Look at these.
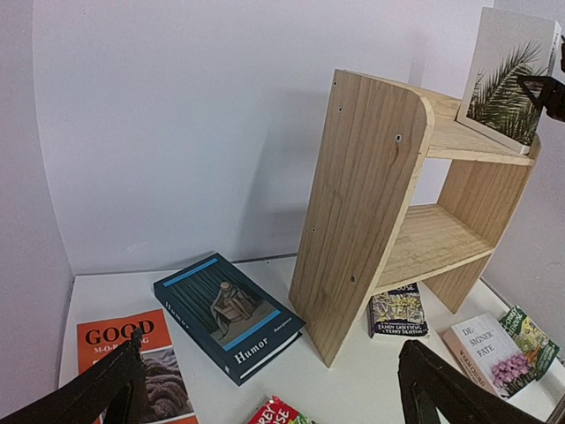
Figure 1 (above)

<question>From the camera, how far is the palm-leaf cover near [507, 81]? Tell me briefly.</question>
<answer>Around 42.6 cm.</answer>
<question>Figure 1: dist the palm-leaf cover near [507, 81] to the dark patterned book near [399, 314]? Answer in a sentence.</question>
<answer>The distance is about 54.8 cm.</answer>
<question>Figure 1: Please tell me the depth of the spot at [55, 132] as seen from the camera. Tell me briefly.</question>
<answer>Roughly 44.8 cm.</answer>
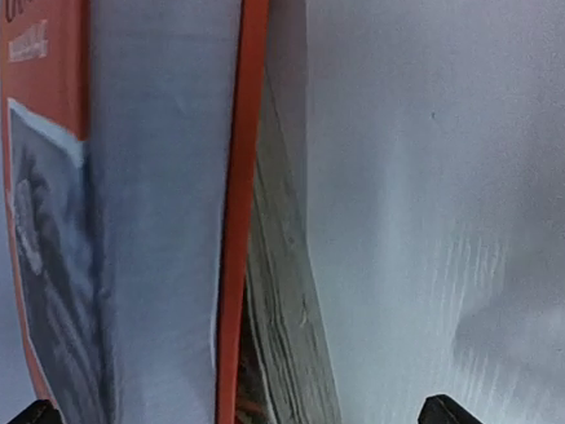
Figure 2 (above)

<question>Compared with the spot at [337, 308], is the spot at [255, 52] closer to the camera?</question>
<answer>yes</answer>
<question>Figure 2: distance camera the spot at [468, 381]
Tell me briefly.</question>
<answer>Roughly 10.9 cm from the viewpoint.</answer>
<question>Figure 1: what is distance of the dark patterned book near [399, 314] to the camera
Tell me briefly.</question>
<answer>Roughly 60.7 cm.</answer>
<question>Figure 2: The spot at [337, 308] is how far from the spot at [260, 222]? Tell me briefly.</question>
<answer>approx 3.8 cm</answer>
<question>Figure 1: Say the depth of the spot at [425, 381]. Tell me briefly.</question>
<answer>Roughly 7.3 cm from the viewpoint.</answer>
